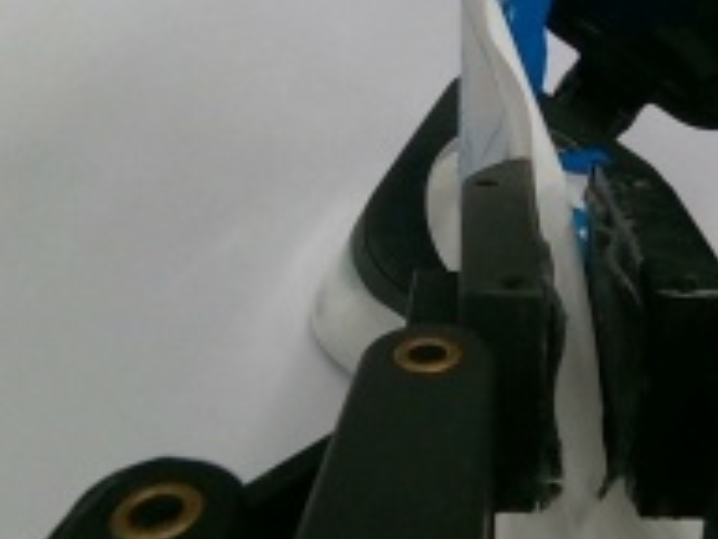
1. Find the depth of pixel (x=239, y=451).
About 24.8 cm
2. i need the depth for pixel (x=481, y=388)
About 6.9 cm
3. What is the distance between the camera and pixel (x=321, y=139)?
About 29.0 cm
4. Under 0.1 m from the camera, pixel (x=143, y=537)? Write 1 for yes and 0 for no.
1
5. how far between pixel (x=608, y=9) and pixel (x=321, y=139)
About 12.0 cm
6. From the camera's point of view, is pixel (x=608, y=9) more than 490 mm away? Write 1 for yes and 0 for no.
0
